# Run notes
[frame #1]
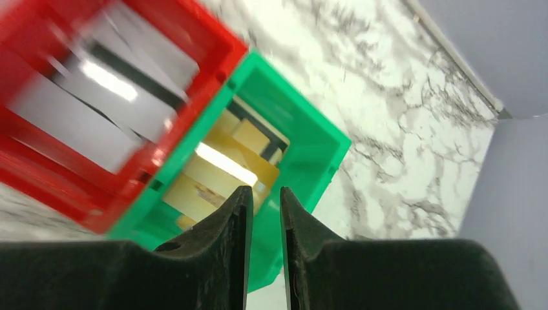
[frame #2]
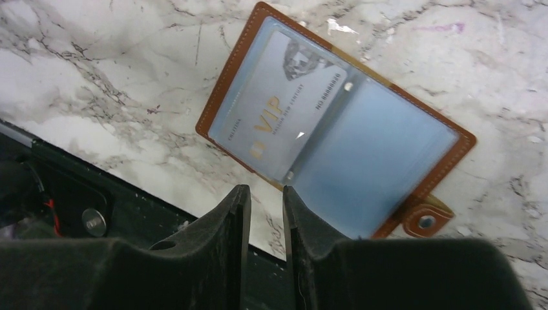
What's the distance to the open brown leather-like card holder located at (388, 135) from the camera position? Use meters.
approx. 0.169m
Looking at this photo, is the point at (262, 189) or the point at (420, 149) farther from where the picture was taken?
the point at (262, 189)
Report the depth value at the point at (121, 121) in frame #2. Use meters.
approx. 0.244m
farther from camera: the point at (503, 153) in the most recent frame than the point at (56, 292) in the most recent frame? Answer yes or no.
yes
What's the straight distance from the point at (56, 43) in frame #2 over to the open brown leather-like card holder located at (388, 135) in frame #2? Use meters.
approx. 0.286m
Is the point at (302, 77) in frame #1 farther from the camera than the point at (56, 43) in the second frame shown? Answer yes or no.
yes
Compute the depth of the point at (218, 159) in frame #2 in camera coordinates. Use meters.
approx. 0.223m
